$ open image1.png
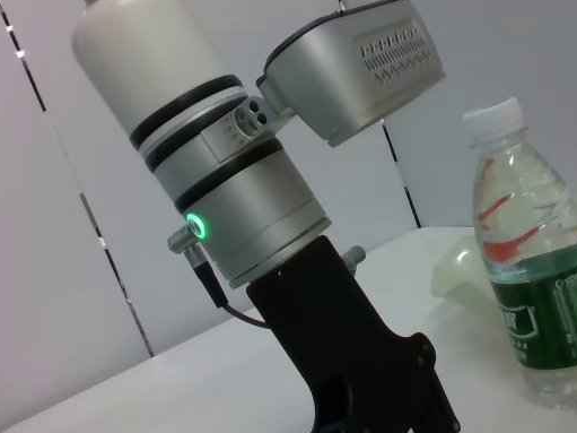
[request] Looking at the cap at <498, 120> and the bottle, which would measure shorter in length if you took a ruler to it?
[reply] the cap
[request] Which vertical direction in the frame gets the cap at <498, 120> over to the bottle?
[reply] down
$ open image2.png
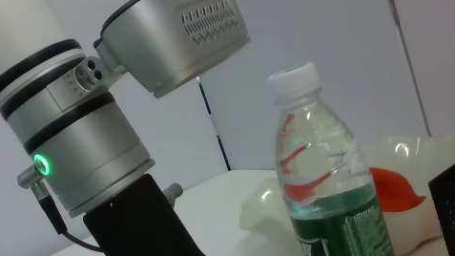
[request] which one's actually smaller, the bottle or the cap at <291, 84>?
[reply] the cap
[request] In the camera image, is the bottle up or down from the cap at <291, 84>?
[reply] down
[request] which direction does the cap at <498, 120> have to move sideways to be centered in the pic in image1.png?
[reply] left
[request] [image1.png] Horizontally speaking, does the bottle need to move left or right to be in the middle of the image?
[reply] left
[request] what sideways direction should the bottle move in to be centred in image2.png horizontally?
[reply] left
